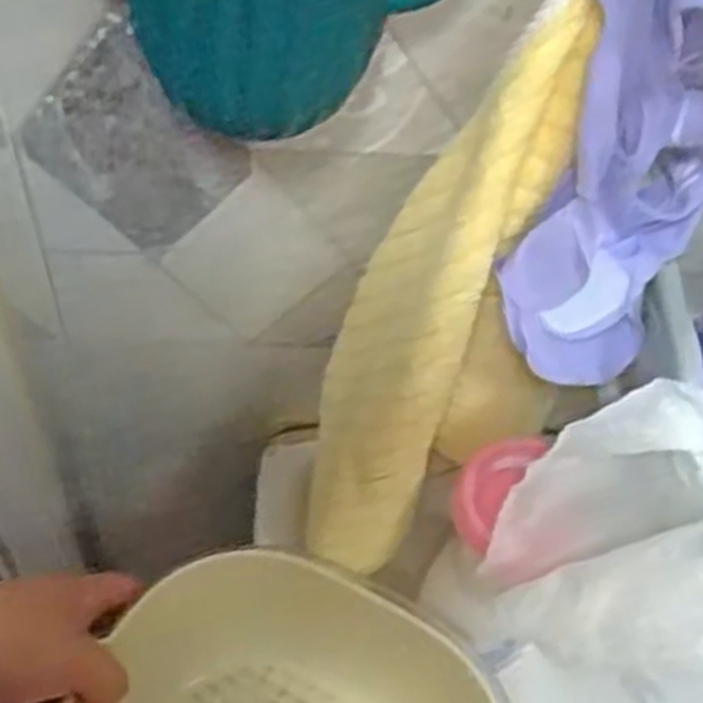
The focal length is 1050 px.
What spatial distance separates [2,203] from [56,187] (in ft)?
0.103

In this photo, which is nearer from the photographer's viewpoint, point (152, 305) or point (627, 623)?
point (627, 623)

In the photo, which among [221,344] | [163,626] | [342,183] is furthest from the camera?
[221,344]

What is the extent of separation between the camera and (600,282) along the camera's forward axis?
430 mm

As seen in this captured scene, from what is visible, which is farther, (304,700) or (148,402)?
(148,402)

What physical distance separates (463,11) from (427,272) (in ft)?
0.343

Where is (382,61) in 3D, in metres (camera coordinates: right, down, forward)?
(0.012, -0.114, 0.406)

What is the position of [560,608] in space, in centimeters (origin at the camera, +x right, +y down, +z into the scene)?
(8.5, 10.5, 43.2)

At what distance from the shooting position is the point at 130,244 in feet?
1.640

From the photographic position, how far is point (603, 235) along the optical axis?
1.362ft

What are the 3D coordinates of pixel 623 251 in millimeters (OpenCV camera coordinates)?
(111, -41, 427)

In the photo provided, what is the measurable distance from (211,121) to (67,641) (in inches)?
9.50

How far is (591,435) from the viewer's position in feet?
1.402

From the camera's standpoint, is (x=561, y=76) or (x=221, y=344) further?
(x=221, y=344)

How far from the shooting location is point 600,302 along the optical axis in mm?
435

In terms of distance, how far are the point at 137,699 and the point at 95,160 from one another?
0.268 metres

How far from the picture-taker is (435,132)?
44.4 cm

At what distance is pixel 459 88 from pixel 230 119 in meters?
0.101

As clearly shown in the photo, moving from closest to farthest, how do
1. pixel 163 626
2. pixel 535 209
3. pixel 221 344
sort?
1. pixel 535 209
2. pixel 163 626
3. pixel 221 344

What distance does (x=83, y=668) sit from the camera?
46.4cm

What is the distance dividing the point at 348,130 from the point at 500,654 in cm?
29.1

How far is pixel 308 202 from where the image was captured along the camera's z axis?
1.563ft

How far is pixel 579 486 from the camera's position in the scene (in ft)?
1.482
